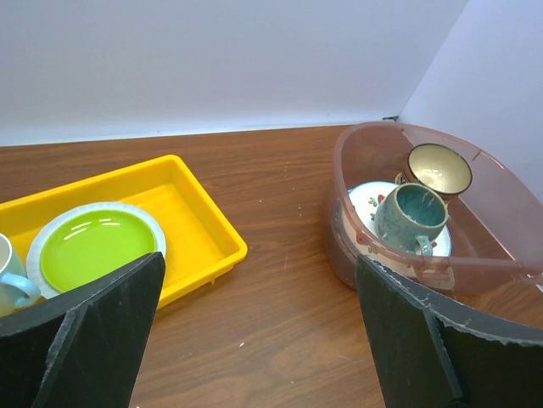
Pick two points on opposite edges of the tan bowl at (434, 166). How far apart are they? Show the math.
True size ≈ 12.8 cm
Edges: (408, 156), (469, 184)
Apparent size = √((469 - 408)² + (184 - 156)²) = 67 px
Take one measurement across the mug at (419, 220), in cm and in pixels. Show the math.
True size ≈ 10.1 cm
Edges: (381, 204), (441, 230)
Apparent size = √((441 - 381)² + (230 - 204)²) = 65 px
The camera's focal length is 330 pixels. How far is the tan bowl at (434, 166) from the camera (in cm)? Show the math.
Depth = focal length × true size / apparent size = 330 × 12.8 / 67 = 63.0 cm
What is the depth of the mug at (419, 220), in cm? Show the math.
Depth = focal length × true size / apparent size = 330 × 10.1 / 65 = 51.3 cm
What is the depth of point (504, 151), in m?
0.779
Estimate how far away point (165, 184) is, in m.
0.626
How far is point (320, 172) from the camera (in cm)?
76.4
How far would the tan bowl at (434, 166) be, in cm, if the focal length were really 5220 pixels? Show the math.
Depth = focal length × true size / apparent size = 5220 × 12.8 / 67 = 997.3 cm
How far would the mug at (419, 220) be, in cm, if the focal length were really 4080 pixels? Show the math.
Depth = focal length × true size / apparent size = 4080 × 10.1 / 65 = 634.0 cm
